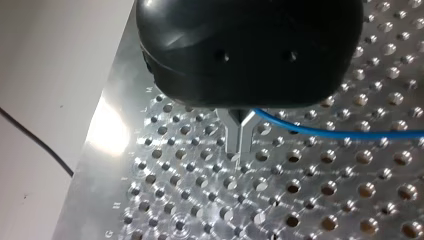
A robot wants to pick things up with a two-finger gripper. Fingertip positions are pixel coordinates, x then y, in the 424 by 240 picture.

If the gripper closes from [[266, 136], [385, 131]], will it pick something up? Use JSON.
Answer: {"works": true}

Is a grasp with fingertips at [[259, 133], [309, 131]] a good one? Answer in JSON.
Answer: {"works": true}

